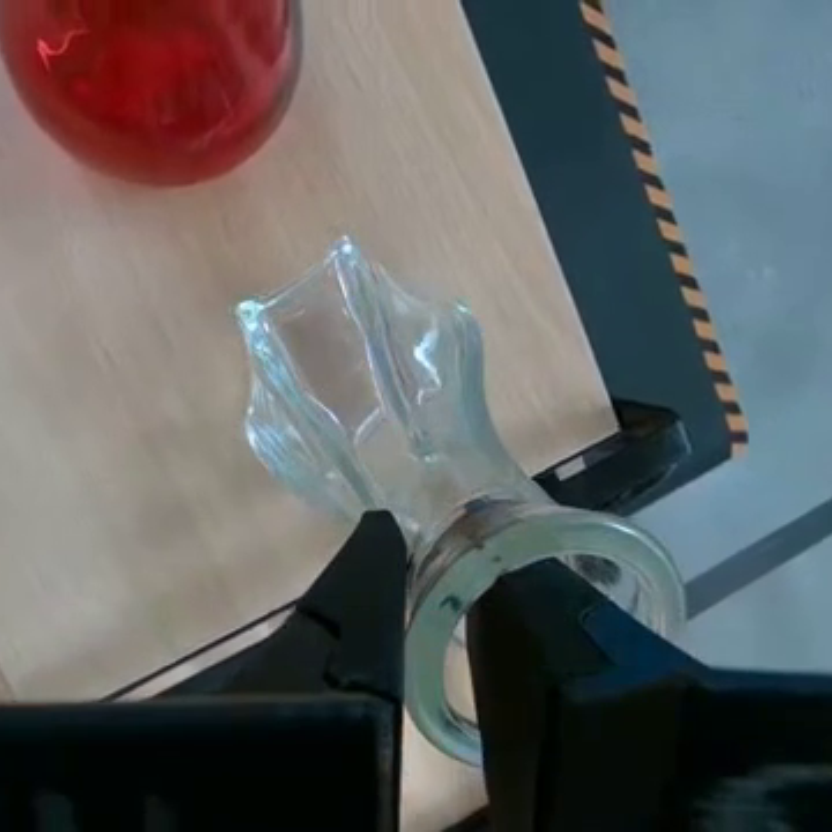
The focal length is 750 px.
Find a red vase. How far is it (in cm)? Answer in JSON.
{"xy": [153, 79], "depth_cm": 15.2}
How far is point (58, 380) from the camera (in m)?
0.200
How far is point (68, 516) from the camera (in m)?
0.205
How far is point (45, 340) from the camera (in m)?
0.198
